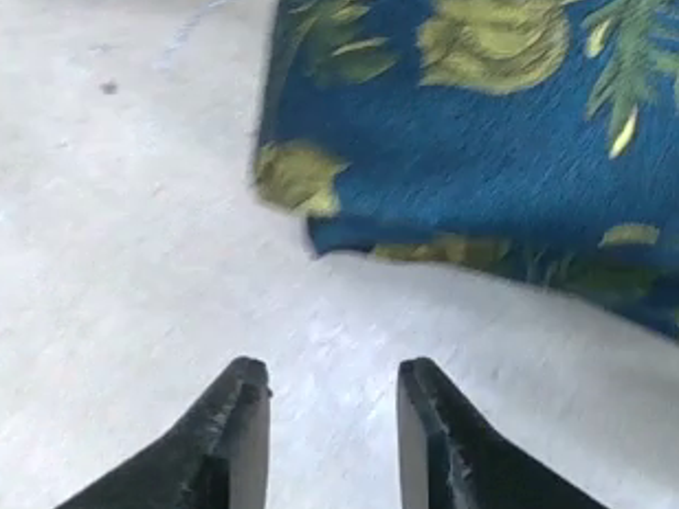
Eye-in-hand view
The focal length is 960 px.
the depth at the spot at 27,295? (in millimeters) -> 257 millimeters
Is the spot at 9,134 less than 100 millimeters from the camera? Reply YES or NO. -> NO
Does the spot at 137,154 or the spot at 611,44 sit farther from the camera? -> The spot at 137,154
depth of the spot at 429,468
(in millimeters) -> 104 millimeters
